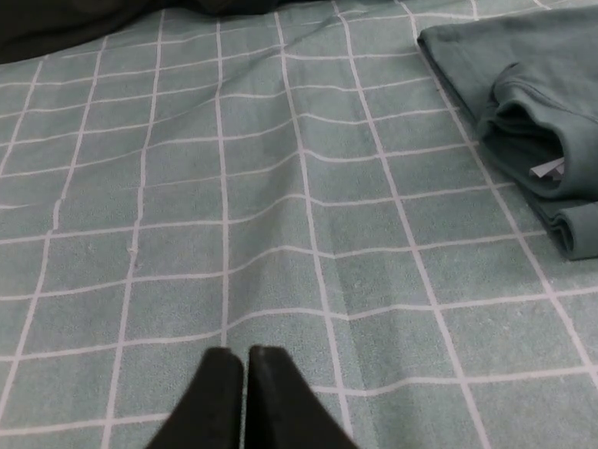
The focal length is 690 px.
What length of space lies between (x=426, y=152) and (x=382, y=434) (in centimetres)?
18.3

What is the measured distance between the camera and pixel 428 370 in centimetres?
27.7

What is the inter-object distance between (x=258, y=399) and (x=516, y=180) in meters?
0.29

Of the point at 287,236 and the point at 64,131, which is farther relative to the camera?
the point at 64,131

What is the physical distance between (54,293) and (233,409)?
260mm

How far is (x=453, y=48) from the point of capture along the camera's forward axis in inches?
18.29

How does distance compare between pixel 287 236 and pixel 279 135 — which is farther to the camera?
pixel 279 135

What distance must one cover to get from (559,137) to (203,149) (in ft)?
0.64

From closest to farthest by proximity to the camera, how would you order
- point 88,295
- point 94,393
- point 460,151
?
point 94,393 < point 88,295 < point 460,151

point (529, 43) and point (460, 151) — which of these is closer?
point (460, 151)

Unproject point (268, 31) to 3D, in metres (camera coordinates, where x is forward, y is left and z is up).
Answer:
(0.537, 0.024, 0.149)

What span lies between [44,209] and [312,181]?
0.15m

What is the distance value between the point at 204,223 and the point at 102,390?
110 mm

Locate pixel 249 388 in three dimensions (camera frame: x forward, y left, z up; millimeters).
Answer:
(103, 7, -24)

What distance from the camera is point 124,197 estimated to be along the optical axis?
0.38 metres

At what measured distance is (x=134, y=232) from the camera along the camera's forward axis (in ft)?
1.18

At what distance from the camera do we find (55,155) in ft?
1.40

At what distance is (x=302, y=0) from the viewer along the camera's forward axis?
0.58 meters

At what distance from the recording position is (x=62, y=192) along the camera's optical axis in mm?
395

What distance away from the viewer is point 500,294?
306 mm

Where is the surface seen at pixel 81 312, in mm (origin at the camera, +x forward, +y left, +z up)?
(317, 101, -41)

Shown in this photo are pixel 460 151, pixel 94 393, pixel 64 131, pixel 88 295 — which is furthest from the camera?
pixel 64 131

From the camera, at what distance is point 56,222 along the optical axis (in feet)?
1.22
